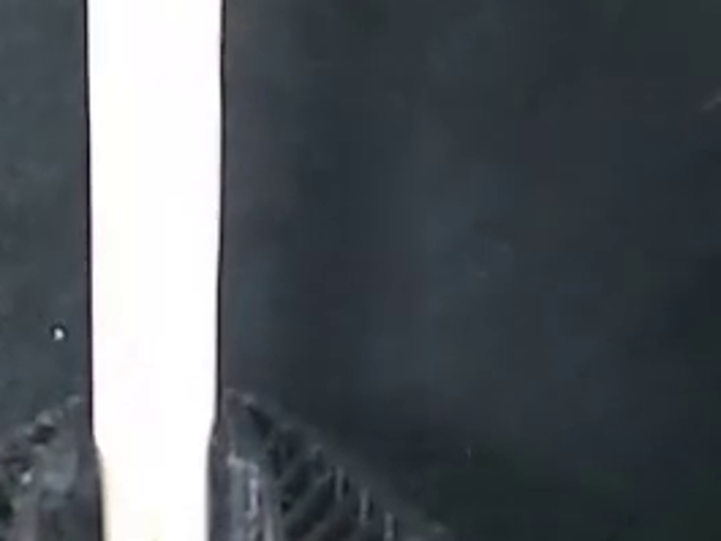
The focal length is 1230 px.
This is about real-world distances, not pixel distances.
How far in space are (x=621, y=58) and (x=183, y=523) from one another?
7.4 centimetres

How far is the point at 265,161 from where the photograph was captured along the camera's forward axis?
0.14 meters

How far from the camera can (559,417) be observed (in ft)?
0.50

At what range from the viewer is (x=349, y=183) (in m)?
0.14

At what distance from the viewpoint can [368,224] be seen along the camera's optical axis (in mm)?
146

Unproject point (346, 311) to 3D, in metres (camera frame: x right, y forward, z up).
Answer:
(-0.002, 0.146, -0.005)

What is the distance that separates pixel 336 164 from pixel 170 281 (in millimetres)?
24

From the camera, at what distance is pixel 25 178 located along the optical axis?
0.452ft

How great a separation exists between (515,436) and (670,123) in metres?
0.04

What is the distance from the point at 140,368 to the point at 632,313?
60 millimetres

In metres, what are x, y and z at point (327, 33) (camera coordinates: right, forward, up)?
(-0.004, 0.142, 0.027)

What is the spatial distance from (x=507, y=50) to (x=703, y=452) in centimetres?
5.5

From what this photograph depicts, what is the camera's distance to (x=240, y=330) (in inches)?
5.66

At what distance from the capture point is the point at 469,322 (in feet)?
0.49

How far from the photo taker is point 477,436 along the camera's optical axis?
0.15m

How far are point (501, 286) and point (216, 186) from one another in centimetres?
3.6

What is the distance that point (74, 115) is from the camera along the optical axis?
13.8 cm

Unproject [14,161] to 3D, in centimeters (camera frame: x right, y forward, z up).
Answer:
(-3.9, 13.7, 1.2)
